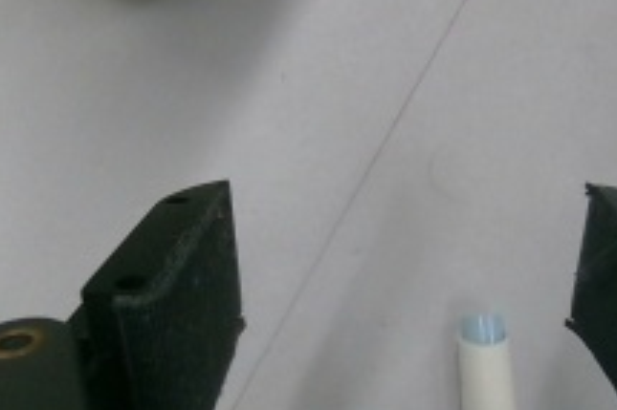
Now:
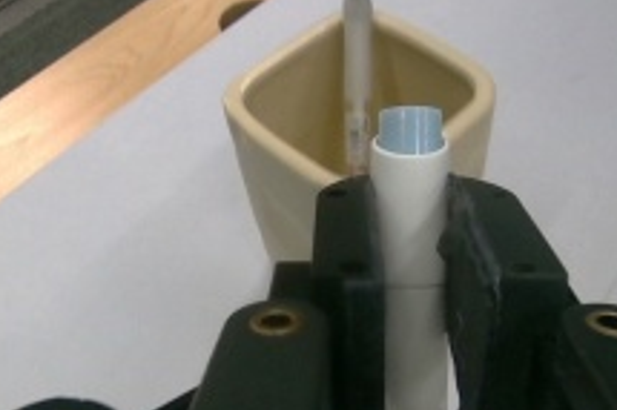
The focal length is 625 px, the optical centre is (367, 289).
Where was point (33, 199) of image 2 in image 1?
out of view
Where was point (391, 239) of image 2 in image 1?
moved
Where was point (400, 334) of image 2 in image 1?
moved
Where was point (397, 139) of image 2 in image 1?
moved
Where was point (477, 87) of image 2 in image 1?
out of view
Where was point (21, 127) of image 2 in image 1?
out of view
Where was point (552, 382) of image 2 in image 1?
on the gripper
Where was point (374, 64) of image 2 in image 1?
out of view
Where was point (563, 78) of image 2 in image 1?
out of view
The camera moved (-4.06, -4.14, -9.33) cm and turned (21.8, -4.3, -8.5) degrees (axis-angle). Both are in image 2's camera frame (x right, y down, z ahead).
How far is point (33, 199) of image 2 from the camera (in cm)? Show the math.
Same point in image 1: out of view, so can't triangulate
Depth by eye: about 34.7 cm
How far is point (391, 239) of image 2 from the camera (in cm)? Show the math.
Same point in image 1: it moved, so can't triangulate
Depth by eye: about 10.2 cm
